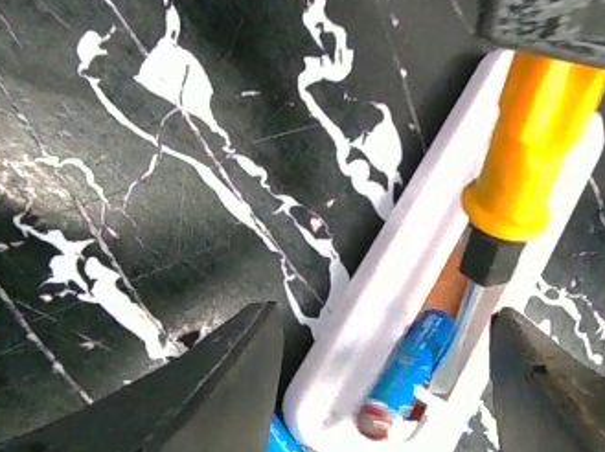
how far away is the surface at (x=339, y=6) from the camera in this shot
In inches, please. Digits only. 7.4
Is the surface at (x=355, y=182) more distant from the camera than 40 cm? no
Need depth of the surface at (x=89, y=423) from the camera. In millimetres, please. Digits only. 86
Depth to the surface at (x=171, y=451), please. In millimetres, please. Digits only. 80
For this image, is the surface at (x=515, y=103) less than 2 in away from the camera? no
